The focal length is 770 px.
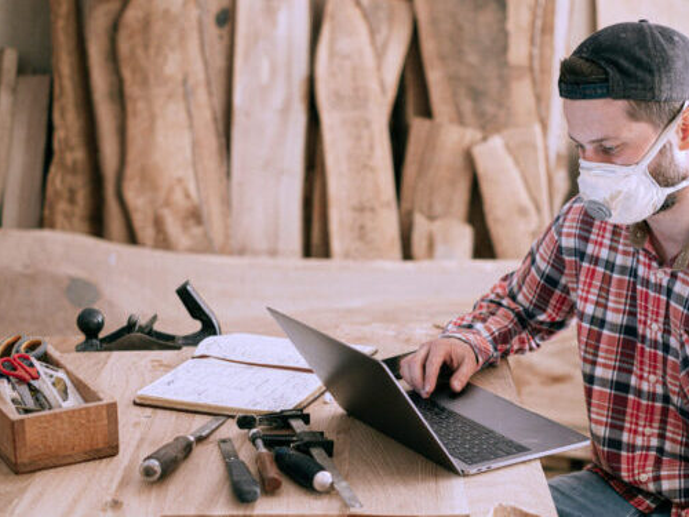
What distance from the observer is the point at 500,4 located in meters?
3.19

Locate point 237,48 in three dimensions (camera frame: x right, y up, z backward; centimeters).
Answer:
(-45, 88, -324)

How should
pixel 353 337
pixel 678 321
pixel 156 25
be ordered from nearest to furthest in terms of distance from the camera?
pixel 678 321, pixel 353 337, pixel 156 25

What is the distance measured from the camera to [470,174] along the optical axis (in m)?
3.35

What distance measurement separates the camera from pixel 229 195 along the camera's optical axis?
10.8ft

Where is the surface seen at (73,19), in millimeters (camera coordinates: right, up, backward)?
(-1156, 1018, -3311)

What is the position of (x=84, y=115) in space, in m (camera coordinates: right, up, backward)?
(-1.14, 0.63, -3.39)

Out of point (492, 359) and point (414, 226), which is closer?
point (492, 359)

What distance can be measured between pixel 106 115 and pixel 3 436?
2306 millimetres

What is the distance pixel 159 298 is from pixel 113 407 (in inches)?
74.3

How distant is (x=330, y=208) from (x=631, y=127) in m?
1.89

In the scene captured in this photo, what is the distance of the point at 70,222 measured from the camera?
11.2ft

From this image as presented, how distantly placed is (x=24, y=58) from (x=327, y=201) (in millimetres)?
1528

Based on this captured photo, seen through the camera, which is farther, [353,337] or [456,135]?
[456,135]

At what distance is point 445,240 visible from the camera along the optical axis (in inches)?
132

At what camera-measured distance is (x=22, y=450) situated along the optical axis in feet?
4.02

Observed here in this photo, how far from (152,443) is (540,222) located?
2342 millimetres

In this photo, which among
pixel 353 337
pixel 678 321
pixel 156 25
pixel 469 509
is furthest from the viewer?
pixel 156 25

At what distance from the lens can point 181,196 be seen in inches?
129

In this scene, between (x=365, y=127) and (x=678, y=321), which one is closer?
(x=678, y=321)

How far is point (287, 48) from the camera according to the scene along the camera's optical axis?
10.8 ft

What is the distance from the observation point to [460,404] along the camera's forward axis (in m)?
1.56

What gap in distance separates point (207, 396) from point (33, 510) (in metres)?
0.45
